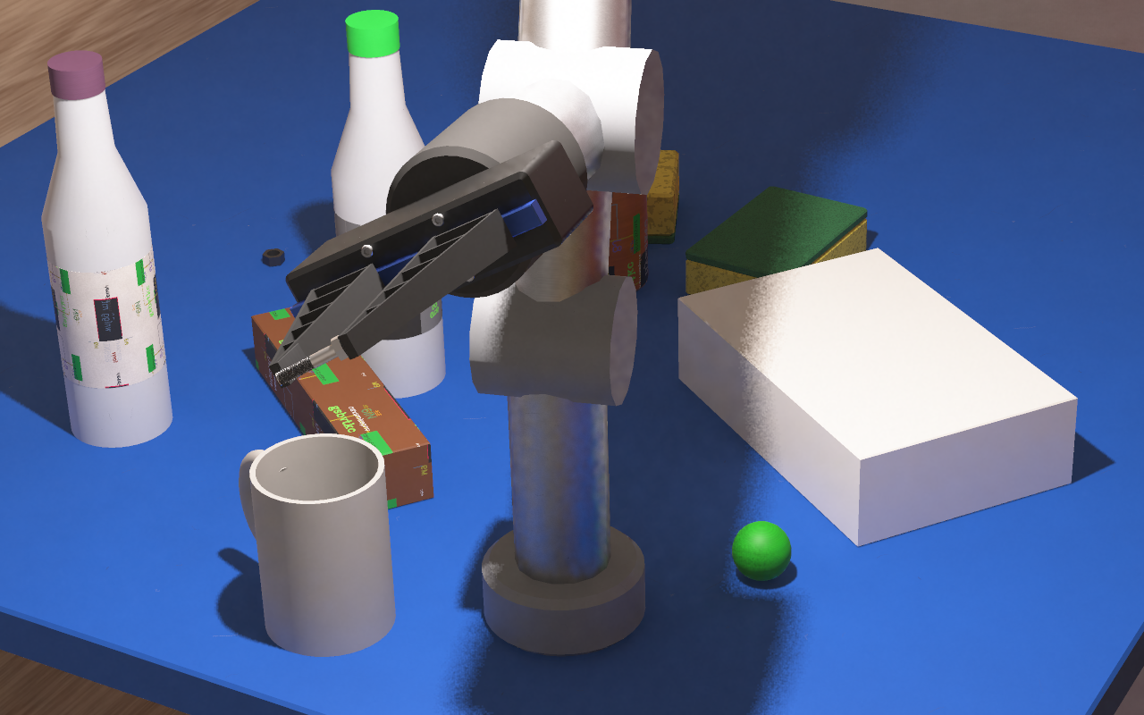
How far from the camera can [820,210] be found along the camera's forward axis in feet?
5.539

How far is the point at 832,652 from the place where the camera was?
1311mm

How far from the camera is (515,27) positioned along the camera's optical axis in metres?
2.070

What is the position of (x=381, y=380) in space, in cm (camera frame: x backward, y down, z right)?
(-154.6, 1.4, -11.4)

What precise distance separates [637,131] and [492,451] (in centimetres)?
42.4

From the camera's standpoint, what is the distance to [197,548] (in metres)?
1.413

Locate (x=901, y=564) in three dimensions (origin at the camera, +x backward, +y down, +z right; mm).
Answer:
(-1380, 111, 176)

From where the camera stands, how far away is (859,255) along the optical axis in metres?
1.576

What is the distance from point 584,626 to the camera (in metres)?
1.303

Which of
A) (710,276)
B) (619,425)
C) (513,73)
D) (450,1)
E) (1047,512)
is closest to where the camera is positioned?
(513,73)

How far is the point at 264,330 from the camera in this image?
1555 millimetres

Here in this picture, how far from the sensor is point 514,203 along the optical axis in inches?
37.78

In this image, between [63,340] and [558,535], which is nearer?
[558,535]

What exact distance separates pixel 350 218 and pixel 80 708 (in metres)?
0.786

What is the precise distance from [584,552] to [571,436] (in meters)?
0.070

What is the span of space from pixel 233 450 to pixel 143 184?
1.265ft

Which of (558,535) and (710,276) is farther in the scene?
(710,276)
